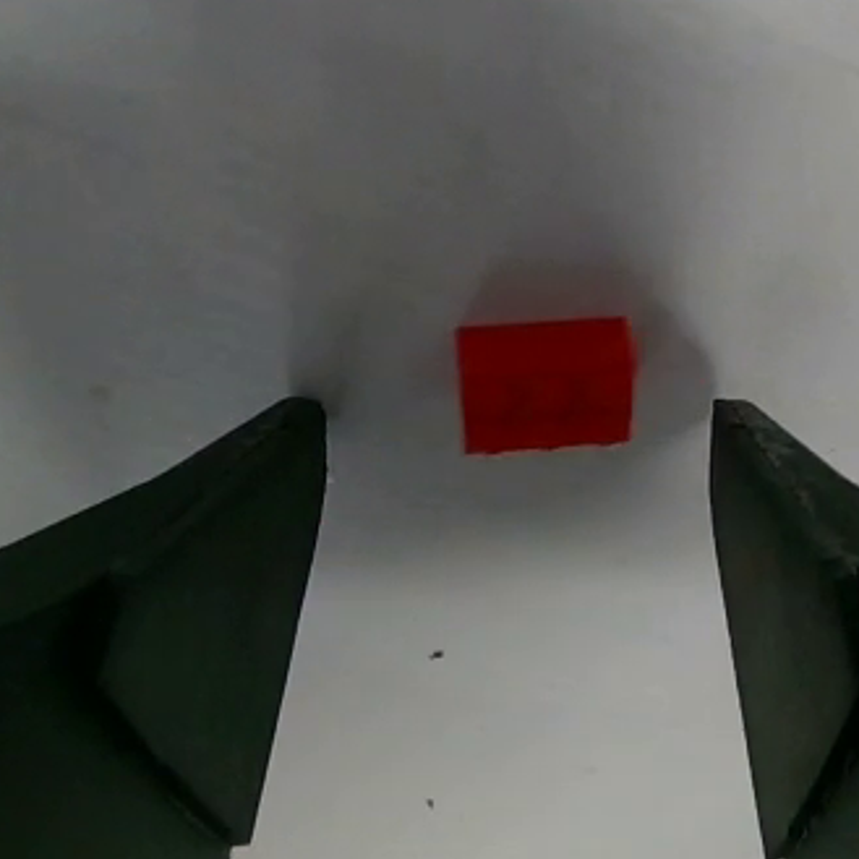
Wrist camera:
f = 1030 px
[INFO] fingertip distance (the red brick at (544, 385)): 1.2 centimeters
